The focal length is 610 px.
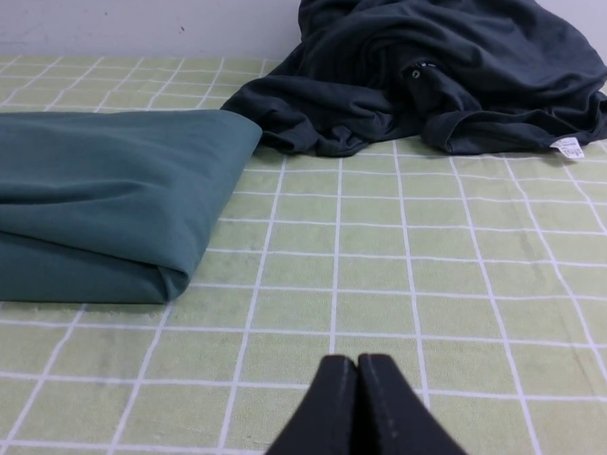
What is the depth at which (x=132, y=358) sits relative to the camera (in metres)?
0.324

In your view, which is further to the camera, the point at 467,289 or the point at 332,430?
the point at 467,289

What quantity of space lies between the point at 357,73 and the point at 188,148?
209 mm

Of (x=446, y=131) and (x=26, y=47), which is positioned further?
(x=26, y=47)

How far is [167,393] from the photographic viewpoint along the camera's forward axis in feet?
0.993

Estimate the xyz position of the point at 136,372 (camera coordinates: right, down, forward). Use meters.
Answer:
(-0.085, 0.074, 0.317)

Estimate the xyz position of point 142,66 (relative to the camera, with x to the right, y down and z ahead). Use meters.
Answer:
(-0.184, -0.184, 0.720)

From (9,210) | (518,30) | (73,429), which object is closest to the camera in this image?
(73,429)

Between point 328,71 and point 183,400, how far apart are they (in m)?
0.347

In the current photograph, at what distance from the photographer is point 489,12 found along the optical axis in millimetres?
586

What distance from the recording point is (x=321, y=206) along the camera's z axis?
446 mm

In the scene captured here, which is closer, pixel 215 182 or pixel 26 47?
pixel 215 182

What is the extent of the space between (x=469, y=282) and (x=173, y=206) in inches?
7.13

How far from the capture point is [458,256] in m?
0.393

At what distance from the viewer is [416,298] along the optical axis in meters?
0.356

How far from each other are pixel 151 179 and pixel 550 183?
0.998ft

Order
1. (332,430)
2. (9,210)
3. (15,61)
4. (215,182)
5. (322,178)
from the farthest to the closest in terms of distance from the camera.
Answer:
(15,61), (322,178), (215,182), (9,210), (332,430)

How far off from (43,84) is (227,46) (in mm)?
211

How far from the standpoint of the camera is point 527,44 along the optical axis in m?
0.573

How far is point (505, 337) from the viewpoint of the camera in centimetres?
32.7

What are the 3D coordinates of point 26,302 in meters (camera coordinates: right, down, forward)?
(-0.154, 0.042, 0.352)

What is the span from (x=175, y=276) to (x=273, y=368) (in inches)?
2.86

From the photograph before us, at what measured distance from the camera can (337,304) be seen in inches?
13.89
